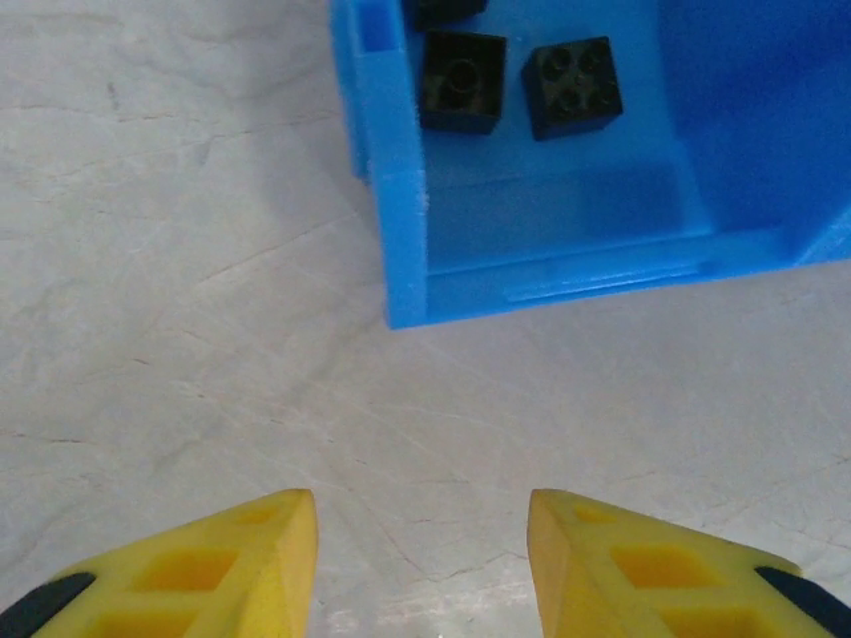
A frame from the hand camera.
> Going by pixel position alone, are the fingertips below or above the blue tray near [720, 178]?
Below.
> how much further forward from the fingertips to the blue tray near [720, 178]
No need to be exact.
Around 15 cm.
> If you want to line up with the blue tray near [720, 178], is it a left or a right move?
Right.
